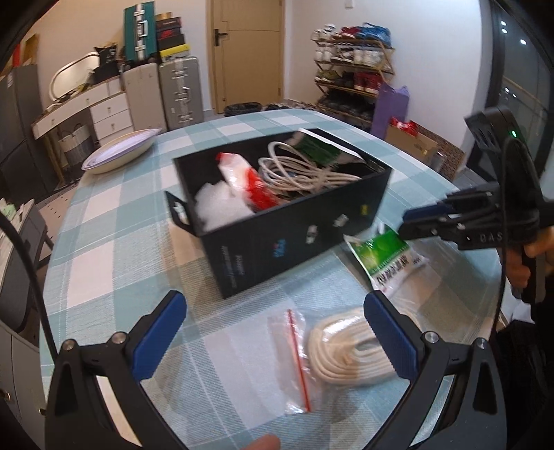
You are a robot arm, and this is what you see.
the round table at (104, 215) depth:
23.4 cm.
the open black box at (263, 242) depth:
13.9 cm.
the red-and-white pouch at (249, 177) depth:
17.5 cm.
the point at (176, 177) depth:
29.8 cm.
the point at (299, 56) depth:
182.2 cm.
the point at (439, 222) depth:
14.7 cm.
